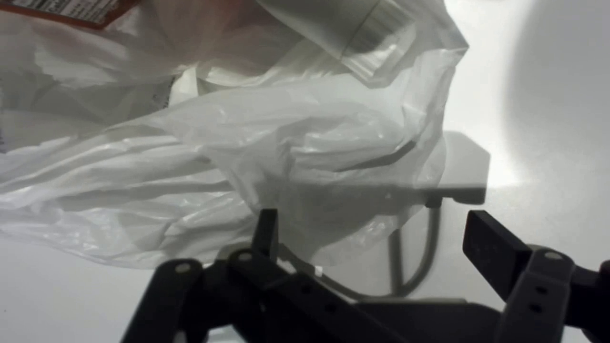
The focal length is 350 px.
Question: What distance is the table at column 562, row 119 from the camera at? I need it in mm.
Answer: ~174 mm

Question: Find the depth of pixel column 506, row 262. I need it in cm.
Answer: ~12.7 cm

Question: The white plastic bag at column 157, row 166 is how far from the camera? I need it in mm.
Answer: ~162 mm

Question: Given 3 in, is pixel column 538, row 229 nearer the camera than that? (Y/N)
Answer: N

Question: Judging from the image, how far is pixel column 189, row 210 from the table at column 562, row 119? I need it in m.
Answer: ~0.196 m

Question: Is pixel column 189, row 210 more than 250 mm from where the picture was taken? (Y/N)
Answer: N

